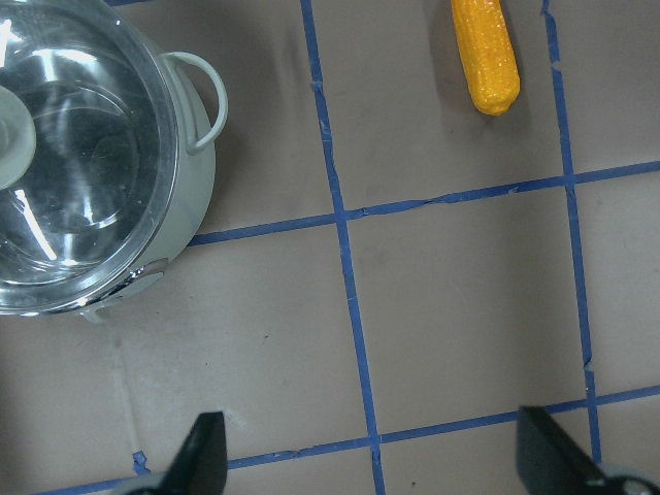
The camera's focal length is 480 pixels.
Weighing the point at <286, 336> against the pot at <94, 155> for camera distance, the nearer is the pot at <94, 155>.
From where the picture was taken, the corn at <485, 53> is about 433 millimeters away.
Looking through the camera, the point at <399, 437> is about 500 millimeters away.
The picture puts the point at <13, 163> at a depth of 299 millimeters.
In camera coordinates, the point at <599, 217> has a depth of 487 millimeters.
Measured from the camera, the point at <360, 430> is 498 millimeters away.
